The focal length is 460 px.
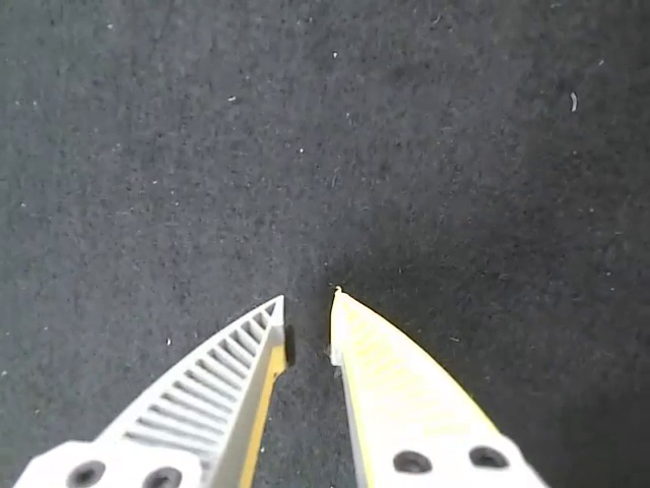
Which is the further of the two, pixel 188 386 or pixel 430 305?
pixel 430 305

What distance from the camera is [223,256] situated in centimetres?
13.7

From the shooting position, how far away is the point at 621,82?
121mm

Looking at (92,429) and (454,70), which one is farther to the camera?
(92,429)

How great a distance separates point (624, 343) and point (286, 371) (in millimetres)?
94

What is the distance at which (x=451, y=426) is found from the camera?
81 mm

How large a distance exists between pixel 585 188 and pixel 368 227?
5.9cm

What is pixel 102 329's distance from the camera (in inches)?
5.62

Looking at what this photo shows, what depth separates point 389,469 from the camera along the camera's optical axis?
0.236 ft

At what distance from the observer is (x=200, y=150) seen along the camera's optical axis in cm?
13.5

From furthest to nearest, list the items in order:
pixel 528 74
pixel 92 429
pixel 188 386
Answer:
pixel 92 429, pixel 528 74, pixel 188 386

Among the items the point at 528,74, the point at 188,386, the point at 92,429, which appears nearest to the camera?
the point at 188,386

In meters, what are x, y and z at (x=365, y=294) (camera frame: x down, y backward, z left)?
(0.016, -0.133, -0.015)

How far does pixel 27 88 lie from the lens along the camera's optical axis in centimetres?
13.9

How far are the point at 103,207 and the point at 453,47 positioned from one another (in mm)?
111

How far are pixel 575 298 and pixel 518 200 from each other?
0.03m

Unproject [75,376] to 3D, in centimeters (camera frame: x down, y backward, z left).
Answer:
(4.3, -14.5, 7.4)

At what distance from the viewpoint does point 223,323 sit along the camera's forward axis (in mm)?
139

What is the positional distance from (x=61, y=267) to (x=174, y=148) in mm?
51

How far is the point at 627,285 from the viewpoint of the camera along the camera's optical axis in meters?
0.12

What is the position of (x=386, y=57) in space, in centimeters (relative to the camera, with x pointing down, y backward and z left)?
(-4.9, -12.7, -2.0)

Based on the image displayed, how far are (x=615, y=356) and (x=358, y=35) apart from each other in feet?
0.37
